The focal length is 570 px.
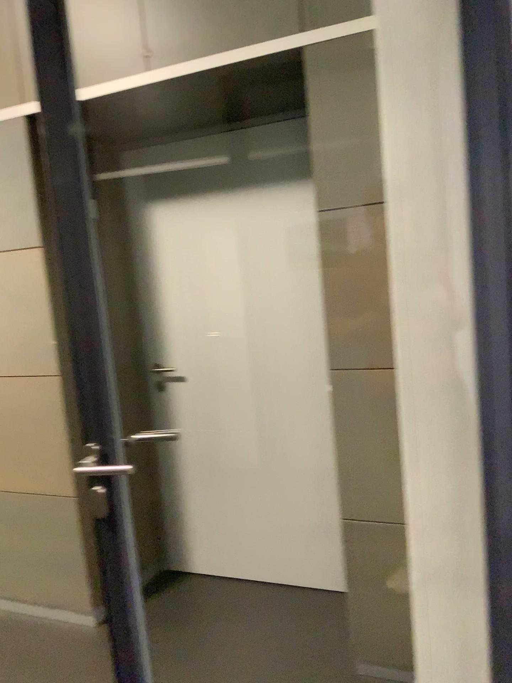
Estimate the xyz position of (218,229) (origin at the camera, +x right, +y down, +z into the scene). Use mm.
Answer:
(-164, -471, 2436)

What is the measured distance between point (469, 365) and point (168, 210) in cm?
176

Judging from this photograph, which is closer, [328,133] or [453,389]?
[453,389]

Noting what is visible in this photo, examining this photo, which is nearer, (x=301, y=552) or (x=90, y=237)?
(x=90, y=237)

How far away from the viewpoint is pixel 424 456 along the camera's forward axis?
118 centimetres

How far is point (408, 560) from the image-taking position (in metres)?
1.76

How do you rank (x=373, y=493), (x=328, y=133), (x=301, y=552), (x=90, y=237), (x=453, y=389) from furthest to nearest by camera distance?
(x=301, y=552), (x=90, y=237), (x=373, y=493), (x=328, y=133), (x=453, y=389)

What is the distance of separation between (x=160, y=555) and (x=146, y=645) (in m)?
0.67

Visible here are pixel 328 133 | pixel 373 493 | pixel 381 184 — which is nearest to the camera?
pixel 381 184

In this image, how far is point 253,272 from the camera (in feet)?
7.90

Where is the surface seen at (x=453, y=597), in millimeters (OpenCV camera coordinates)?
(414, 545, 1200)

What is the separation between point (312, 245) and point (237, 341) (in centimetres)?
53

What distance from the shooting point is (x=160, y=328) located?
8.54 ft

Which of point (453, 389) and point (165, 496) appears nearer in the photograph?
point (453, 389)

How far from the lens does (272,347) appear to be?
243cm

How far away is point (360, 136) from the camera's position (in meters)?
1.71

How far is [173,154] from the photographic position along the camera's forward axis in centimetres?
246

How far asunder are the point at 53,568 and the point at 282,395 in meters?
1.22

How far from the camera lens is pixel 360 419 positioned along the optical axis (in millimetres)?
1819

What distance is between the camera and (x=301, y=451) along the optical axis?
2.45 metres

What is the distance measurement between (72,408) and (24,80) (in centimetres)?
126

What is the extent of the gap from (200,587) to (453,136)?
2244 millimetres

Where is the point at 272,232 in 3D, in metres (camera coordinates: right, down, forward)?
(0.06, -0.44, 2.35)
